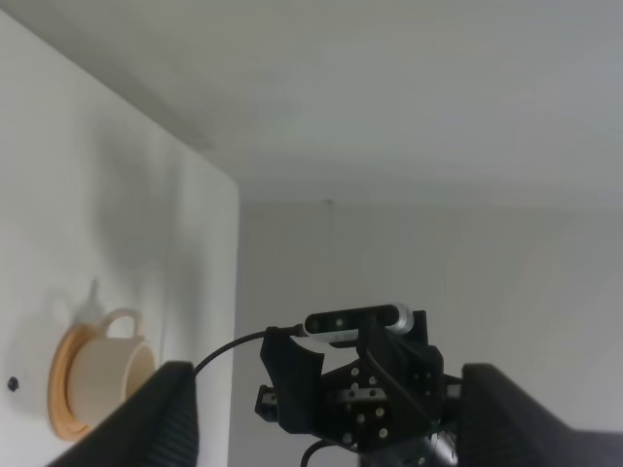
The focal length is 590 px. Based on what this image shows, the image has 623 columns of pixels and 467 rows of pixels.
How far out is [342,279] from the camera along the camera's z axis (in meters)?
0.930

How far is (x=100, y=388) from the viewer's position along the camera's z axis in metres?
0.388

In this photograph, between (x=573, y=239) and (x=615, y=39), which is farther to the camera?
(x=573, y=239)

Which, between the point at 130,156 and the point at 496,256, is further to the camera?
the point at 496,256

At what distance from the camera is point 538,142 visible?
0.639 meters

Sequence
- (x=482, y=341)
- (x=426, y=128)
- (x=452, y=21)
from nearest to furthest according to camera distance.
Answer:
(x=452, y=21) < (x=426, y=128) < (x=482, y=341)

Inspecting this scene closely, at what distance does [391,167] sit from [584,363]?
446 millimetres

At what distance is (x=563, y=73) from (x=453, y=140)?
0.539ft

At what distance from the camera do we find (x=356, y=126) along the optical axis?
0.595m

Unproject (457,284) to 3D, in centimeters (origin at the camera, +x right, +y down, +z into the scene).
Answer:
(22.9, 8.5, 92.3)

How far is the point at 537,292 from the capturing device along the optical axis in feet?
3.004

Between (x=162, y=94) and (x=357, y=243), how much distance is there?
19.19 inches

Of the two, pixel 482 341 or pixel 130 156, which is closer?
pixel 130 156

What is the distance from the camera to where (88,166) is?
424 mm

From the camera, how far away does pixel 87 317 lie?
1.393 ft

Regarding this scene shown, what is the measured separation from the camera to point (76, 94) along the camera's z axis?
16.14 inches

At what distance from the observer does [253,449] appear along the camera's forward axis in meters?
0.848

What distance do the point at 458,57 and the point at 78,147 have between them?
0.285 metres

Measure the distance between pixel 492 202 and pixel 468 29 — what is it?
0.537 metres

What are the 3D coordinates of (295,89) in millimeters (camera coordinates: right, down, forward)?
(-12, -121, 506)

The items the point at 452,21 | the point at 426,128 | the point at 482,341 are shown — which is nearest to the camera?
the point at 452,21

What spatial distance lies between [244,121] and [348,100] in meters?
0.112

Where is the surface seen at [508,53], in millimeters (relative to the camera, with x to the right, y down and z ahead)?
(148, -131, 445)
